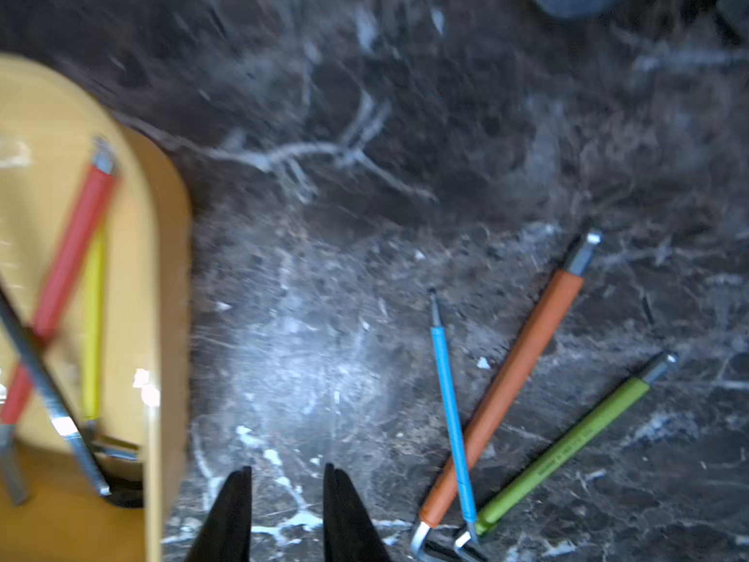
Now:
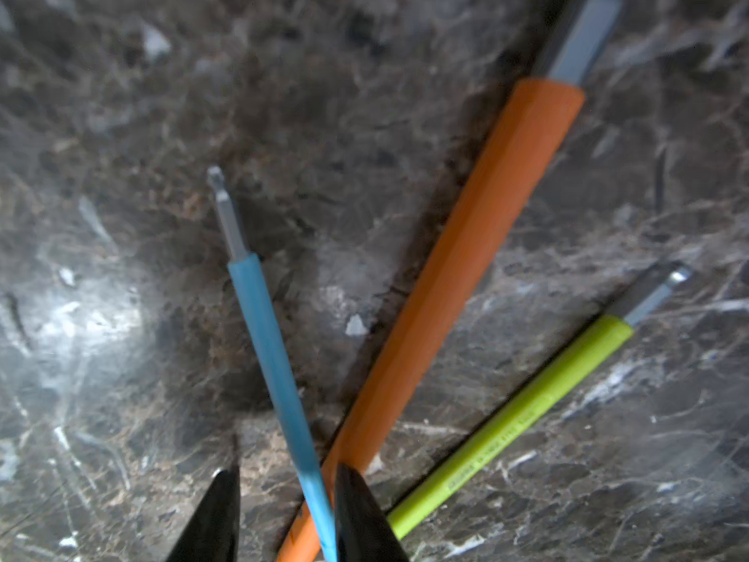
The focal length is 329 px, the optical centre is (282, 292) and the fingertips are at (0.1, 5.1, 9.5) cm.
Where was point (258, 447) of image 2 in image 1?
[424, 423]
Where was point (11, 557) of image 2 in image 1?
[287, 463]
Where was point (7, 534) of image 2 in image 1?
[291, 447]
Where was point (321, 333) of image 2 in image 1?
[465, 364]
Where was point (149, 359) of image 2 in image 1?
[385, 364]
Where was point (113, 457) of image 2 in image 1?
[353, 413]
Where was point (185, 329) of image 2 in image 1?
[404, 353]
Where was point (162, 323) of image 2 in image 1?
[396, 349]
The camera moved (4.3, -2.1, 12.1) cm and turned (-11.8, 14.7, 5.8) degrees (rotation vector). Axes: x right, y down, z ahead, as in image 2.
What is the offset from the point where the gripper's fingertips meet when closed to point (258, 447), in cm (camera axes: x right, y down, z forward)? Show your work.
Same point in image 1: (424, 423)
Lens distortion: small
Without the rotation = (424, 423) rotated by (11.8, -14.7, -5.8) degrees = (335, 334)
Shift in y = 334 - 447 = -113 px
Pixels from centre = 334 - 292 = 42 px
Depth = (focal length * move down - pixels from centre * move ahead) / shift = (329 * (-2.1) - 42 * 12.1) / (-113) = (-690.9 - 508.2) / (-113) = -1199.1 / (-113) = 10.6 cm
Right of the camera: about -0.8 cm
Down from the camera: about 4.7 cm
Offset = (right, down, depth) - fingertips = (-0.8, 4.7, 10.6) - (0.1, 5.1, 9.5) = (-0.9, -0.4, 1.1) cm
Between the fingers? maybe
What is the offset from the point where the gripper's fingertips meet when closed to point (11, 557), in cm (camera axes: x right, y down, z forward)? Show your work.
Same point in image 1: (287, 463)
Lens distortion: small
Without the rotation = (287, 463) rotated by (11.8, -14.7, -5.8) degrees = (217, 390)
Shift in x = 217 - 11 = 206 px
Pixels from centre = 217 - 282 = -65 px
Depth = (focal length * move right - pixels from centre * move ahead) / shift = (329 * 4.3 - (-65) * 12.1) / 206 = (1414.7 - (-786.5)) / 206 = 2201.2 / 206 = 10.7 cm
Right of the camera: about -8.9 cm
Down from the camera: about 8.1 cm
Offset = (right, down, depth) - fingertips = (-8.9, 8.1, 10.7) - (0.1, 5.1, 9.5) = (-9.0, 3.0, 1.2) cm
Between the fingers? no
